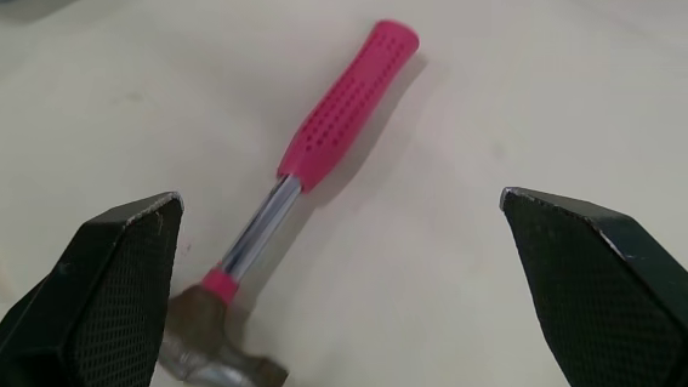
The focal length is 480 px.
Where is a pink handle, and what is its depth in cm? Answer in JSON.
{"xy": [339, 118], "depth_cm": 19.3}
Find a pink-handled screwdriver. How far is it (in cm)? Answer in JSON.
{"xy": [198, 354], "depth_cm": 14.2}
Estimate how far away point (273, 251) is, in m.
0.171
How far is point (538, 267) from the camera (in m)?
0.088
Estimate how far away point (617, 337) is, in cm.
6.6
